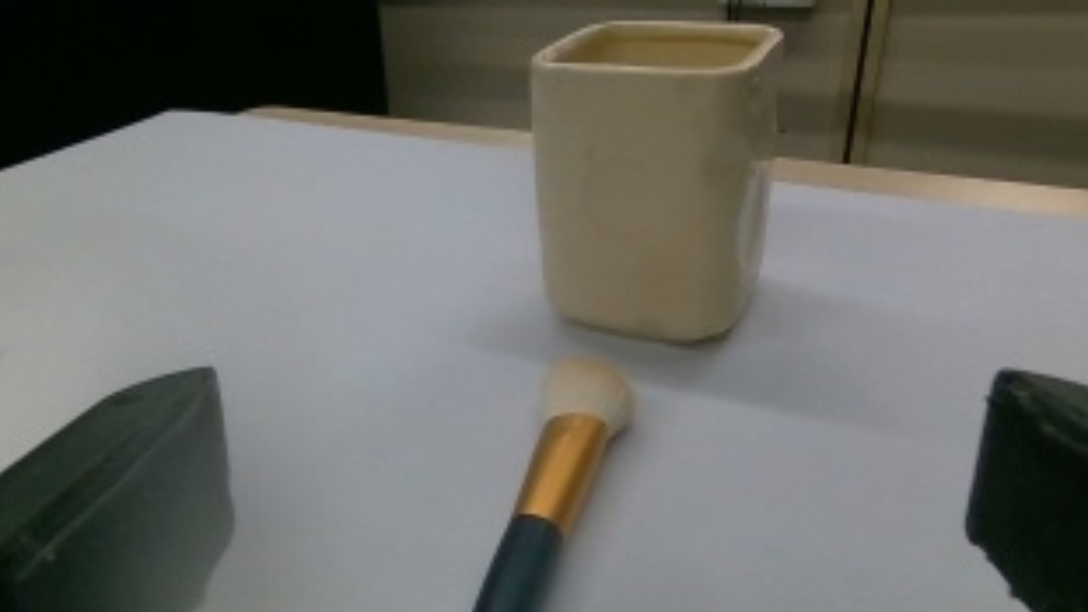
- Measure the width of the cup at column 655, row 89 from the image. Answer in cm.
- 8.7 centimeters, roughly.
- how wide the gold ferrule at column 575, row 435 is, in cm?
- That'd be about 2.1 centimeters.
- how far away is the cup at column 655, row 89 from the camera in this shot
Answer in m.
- About 0.250 meters from the camera.
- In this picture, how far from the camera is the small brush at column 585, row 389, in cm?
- About 25.4 centimeters.
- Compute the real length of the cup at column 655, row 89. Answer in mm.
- Estimated 131 millimeters.
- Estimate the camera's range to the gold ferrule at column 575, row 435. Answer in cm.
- It's roughly 23.9 centimeters from the lens.
